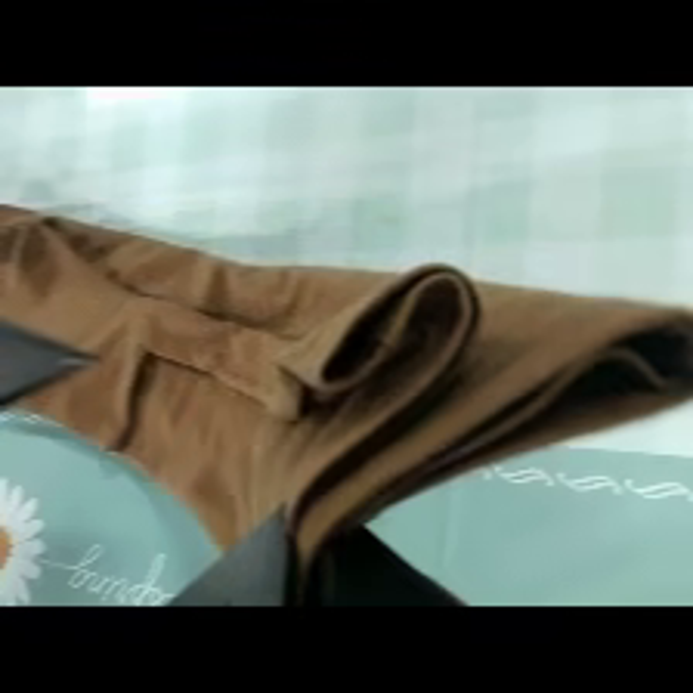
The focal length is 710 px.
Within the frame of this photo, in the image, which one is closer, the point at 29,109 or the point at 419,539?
the point at 419,539

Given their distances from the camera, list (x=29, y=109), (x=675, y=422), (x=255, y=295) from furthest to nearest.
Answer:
1. (x=29, y=109)
2. (x=255, y=295)
3. (x=675, y=422)

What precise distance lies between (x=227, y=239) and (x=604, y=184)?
0.259m

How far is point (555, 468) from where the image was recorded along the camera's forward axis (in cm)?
39.4

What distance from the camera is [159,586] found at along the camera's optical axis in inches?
20.02

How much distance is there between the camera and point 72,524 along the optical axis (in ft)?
1.829

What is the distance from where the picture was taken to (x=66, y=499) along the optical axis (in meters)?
0.564

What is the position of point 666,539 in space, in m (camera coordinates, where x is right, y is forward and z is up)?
(0.187, 0.364, -0.079)

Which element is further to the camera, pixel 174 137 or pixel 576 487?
pixel 174 137

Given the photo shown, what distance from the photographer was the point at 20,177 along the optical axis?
65.9 cm

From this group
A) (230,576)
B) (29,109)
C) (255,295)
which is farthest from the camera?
(29,109)

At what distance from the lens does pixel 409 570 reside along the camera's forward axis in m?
0.148

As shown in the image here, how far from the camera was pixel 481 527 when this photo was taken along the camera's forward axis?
0.411 m

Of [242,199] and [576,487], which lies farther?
[242,199]

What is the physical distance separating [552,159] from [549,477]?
184mm

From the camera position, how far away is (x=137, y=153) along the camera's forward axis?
584mm

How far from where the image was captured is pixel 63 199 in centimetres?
62.4

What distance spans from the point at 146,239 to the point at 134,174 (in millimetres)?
66

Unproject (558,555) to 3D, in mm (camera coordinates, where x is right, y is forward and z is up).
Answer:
(141, 388, -93)

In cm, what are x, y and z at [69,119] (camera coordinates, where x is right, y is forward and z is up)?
(-20.6, 63.2, 23.7)

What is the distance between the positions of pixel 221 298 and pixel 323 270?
0.079 meters

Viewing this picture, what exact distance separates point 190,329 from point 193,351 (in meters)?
0.017

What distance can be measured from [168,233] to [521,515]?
337 mm
